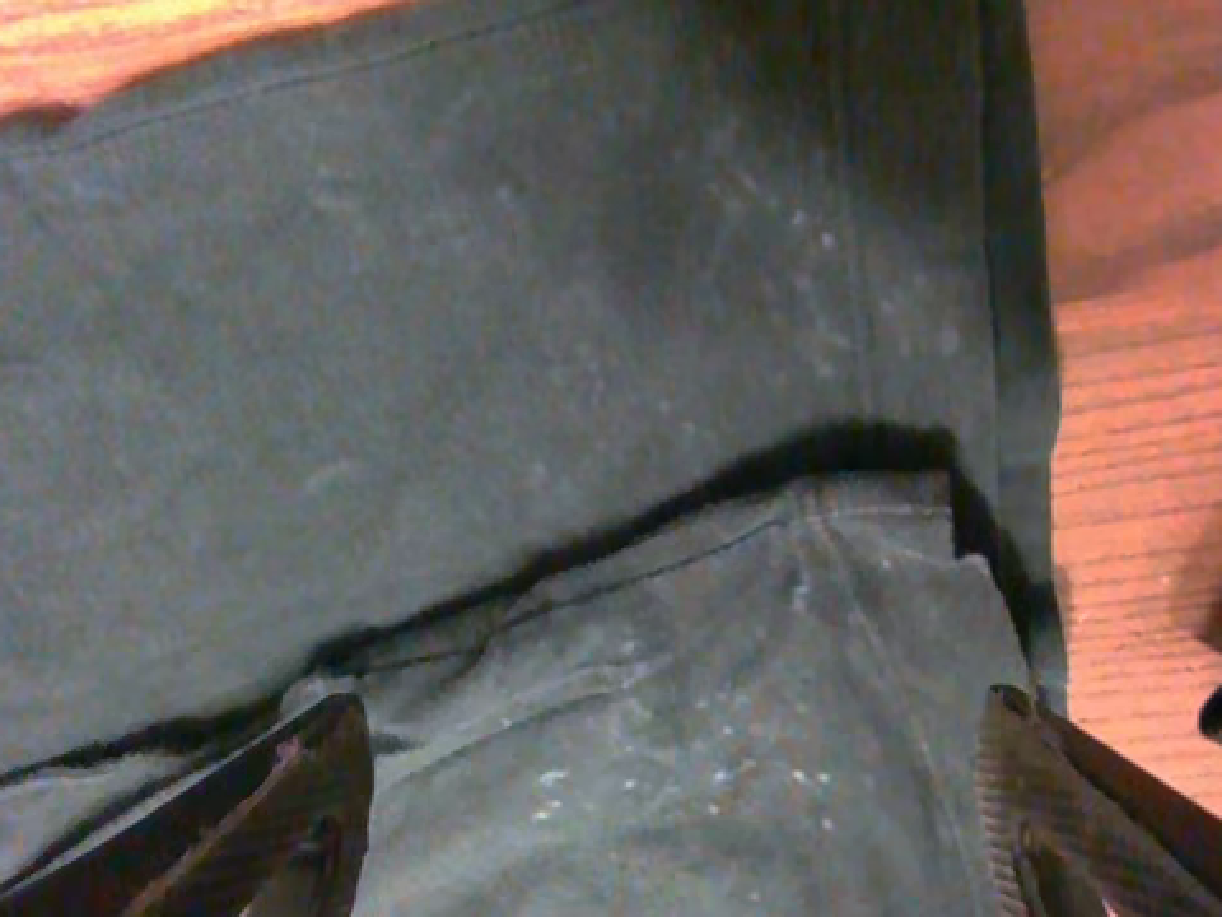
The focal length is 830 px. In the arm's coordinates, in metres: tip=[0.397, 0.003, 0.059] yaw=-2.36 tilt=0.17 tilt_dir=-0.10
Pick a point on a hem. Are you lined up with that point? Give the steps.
Hem: pixel (1011, 383)
Going straight down, the gripper lands at: (707, 532)
Gap right in the image ≈ 0.054 m
Gap up in the image ≈ 0.031 m
Image right, in the arm's axes = (cos(yaw), sin(yaw)) = (cos(-2.36), sin(-2.36)) = (-0.710, -0.704)
Image up, in the arm's axes = (-sin(yaw), cos(yaw)) = (0.704, -0.710)
Move = gap right × image right + gap up × image up = 0.054 × (-0.710, -0.704) + 0.031 × (0.704, -0.710) = (-0.017, -0.060) m
New position = tip + move = (0.397, 0.003) + (-0.017, -0.060) = (0.380, -0.057) m
Length of the move = √((-0.017)² + (-0.060)²) = 0.062 m
Lined up (within 0.02 m)? 0.062 ≥ 0.02, so no
